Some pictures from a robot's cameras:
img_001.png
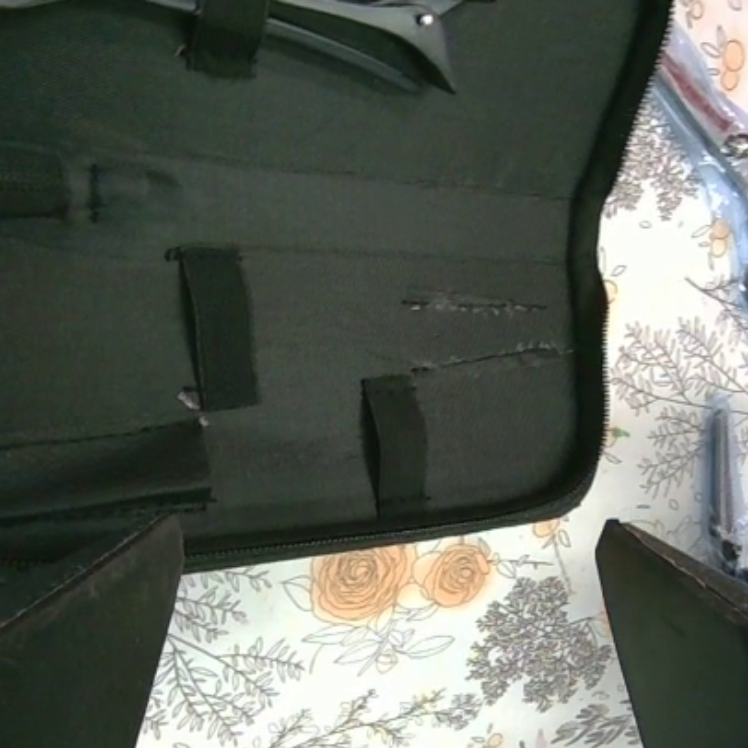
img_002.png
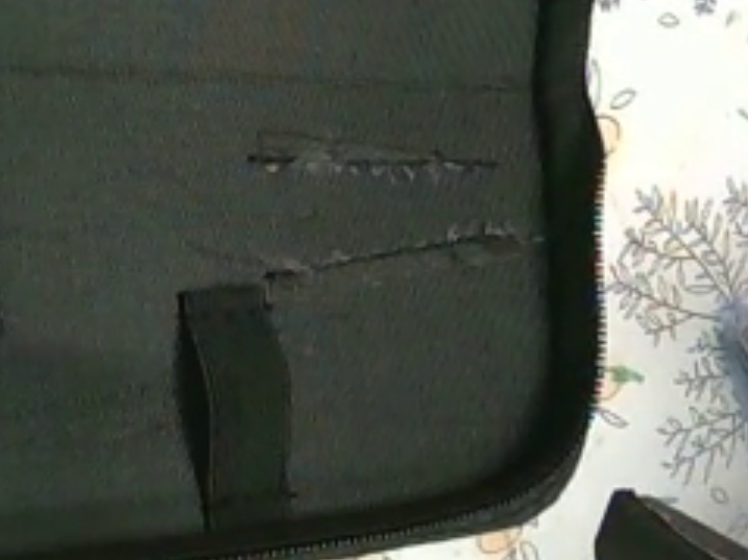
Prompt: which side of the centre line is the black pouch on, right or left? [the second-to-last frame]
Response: Left

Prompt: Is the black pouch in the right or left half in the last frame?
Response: Left

